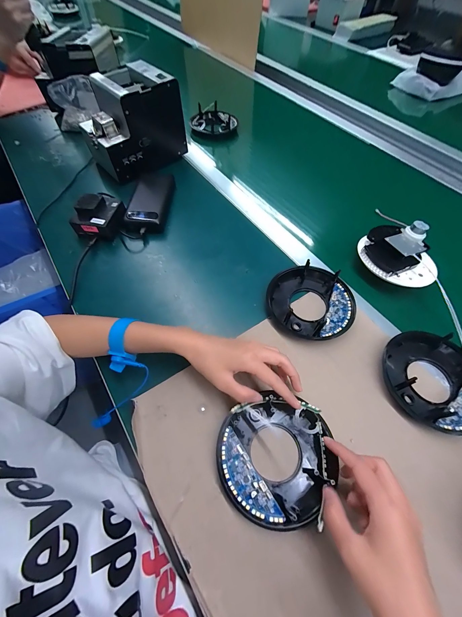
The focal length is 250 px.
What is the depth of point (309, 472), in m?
0.265
